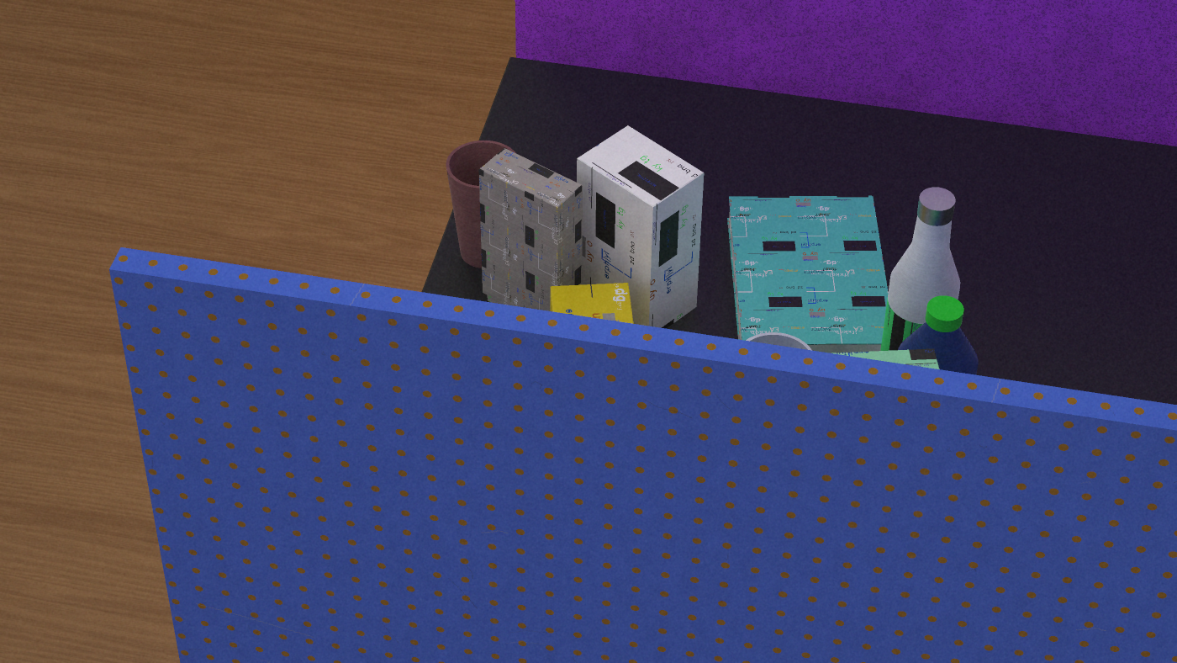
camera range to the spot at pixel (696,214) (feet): 6.9
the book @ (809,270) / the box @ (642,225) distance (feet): 0.7
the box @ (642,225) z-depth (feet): 6.8
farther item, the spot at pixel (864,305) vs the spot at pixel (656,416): spot at pixel (864,305)
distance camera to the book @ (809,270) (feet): 7.2
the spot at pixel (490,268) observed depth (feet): 7.1
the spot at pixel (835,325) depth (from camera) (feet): 7.0
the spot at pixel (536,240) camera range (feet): 6.9
